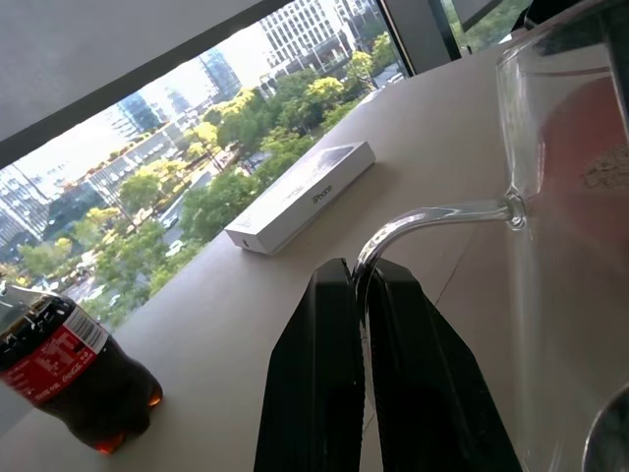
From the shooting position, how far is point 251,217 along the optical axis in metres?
0.44

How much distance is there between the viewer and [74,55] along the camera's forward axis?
51.1 cm

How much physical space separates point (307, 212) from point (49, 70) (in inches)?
15.43

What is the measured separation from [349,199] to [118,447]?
291 mm

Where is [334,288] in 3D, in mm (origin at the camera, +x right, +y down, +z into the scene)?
(3, 11, 77)

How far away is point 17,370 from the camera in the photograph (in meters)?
0.24

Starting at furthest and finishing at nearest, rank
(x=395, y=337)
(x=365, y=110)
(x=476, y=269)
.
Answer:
(x=365, y=110) → (x=476, y=269) → (x=395, y=337)

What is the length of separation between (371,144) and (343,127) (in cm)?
17.9

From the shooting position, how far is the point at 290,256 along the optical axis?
37.4 centimetres

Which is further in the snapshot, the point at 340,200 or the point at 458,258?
the point at 340,200

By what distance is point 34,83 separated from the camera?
1.614 feet

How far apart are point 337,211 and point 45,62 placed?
0.43 meters

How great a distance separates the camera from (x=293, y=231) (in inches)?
16.29

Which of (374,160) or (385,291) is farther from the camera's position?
(374,160)

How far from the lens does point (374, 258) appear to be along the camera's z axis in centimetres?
9.2

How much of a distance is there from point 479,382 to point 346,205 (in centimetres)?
33.8

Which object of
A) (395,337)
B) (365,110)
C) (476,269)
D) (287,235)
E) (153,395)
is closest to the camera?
(395,337)

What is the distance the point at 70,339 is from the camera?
0.830 ft

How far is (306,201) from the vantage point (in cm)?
42.1

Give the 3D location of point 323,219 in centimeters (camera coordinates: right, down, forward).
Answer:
(0.3, -1.2, 39.7)

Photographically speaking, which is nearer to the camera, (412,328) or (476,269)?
(412,328)

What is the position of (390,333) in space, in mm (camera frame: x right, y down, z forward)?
(12, 18, 69)
